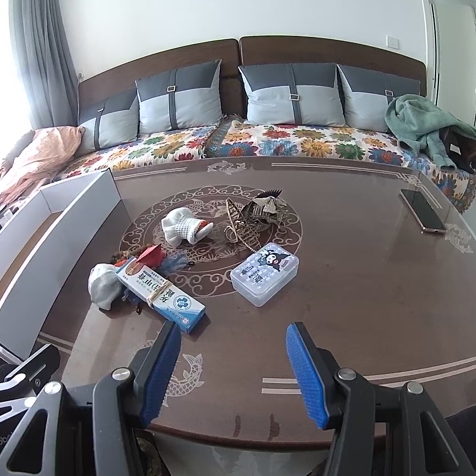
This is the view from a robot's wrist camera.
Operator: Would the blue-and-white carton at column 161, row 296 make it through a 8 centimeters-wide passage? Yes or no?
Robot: Yes
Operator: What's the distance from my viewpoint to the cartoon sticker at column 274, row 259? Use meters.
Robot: 0.347 meters
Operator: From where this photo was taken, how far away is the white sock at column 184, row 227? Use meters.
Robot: 0.415 meters
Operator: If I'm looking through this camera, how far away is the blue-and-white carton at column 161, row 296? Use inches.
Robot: 12.6 inches
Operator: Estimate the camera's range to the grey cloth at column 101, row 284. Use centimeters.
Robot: 33.5 centimeters
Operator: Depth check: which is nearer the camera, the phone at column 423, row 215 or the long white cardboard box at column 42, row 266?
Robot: The long white cardboard box
